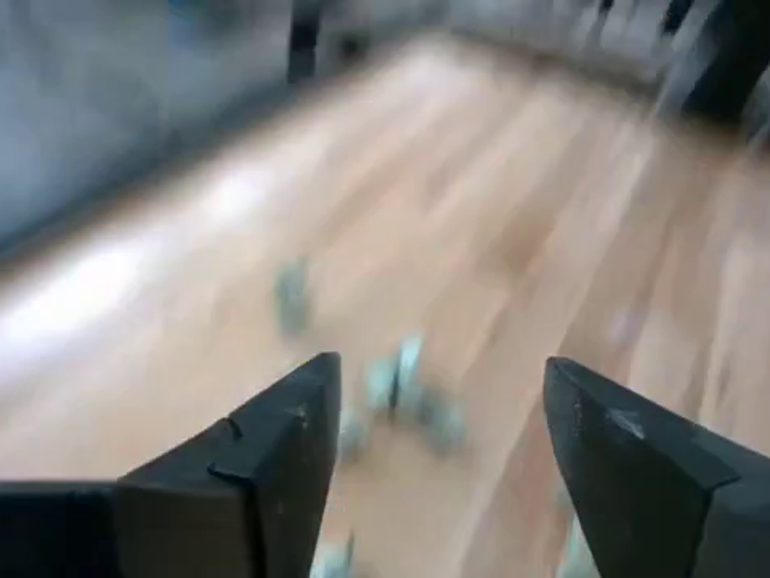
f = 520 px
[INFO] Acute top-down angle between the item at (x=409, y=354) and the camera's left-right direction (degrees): 79
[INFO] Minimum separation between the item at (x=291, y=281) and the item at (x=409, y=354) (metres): 0.06
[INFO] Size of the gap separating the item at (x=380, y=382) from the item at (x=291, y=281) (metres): 0.05
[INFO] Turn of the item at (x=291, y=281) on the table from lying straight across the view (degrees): 84
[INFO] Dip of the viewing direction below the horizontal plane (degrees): 46
